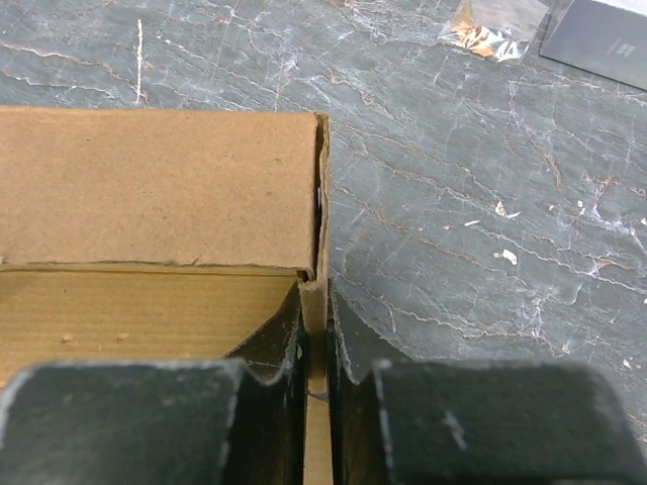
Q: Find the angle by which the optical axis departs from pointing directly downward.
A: Around 24°.
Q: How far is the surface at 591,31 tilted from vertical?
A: Around 3°.
